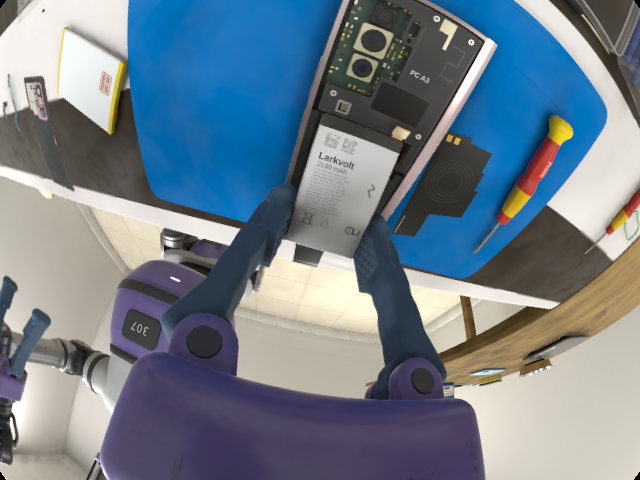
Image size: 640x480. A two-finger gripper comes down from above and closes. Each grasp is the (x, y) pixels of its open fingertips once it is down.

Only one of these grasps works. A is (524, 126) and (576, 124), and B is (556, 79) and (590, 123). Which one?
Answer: A

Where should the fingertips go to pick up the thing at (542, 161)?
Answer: [[489, 177], [539, 199]]

